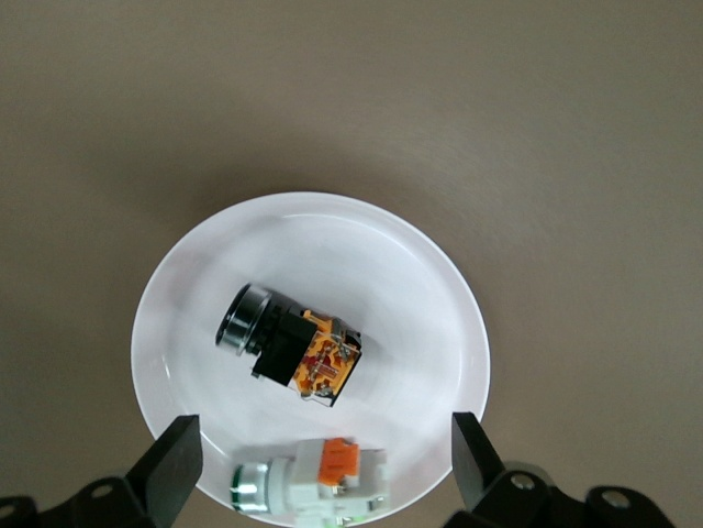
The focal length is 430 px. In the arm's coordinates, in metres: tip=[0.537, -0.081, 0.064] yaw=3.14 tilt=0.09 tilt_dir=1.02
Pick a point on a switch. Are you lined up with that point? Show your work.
Switch: pixel (291, 349)
Spot straight below the gripper: (334, 375)
Offset right in the picture: about -0.019 m
Offset up in the picture: about 0.014 m
Picture right, in the arm's axes = (cos(yaw), sin(yaw)) = (cos(3.14), sin(3.14)) = (-1.000, 0.002)
Picture up, in the arm's axes = (-sin(yaw), cos(yaw)) = (-0.002, -1.000)
Move = offset right * picture right + offset up * picture up = -0.019 * (-1.000, 0.002) + 0.014 * (-0.002, -1.000) = (0.019, -0.014) m
Target = tip + move = (0.537, -0.081) + (0.019, -0.014) = (0.556, -0.095) m
Length of the move = sqrt(0.019^2 + (-0.014)^2) = 0.024 m
Lined up (within 0.02 m)? 0.024 >= 0.02, so no
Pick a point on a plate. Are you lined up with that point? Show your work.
Plate: pixel (439, 298)
Spot straight below the gripper: (334, 375)
Offset right in the picture: about 0.054 m
Offset up in the picture: about 0.031 m
Picture right, in the arm's axes = (cos(yaw), sin(yaw)) = (cos(3.14), sin(3.14)) = (-1.000, 0.002)
Picture up, in the arm's axes = (-sin(yaw), cos(yaw)) = (-0.002, -1.000)
Move = offset right * picture right + offset up * picture up = 0.054 * (-1.000, 0.002) + 0.031 * (-0.002, -1.000) = (-0.054, -0.031) m
Target = tip + move = (0.537, -0.081) + (-0.054, -0.031) = (0.483, -0.112) m
Length of the move = sqrt((-0.054)^2 + (-0.031)^2) = 0.062 m
Lined up (within 0.02 m)? 0.062 >= 0.02, so no
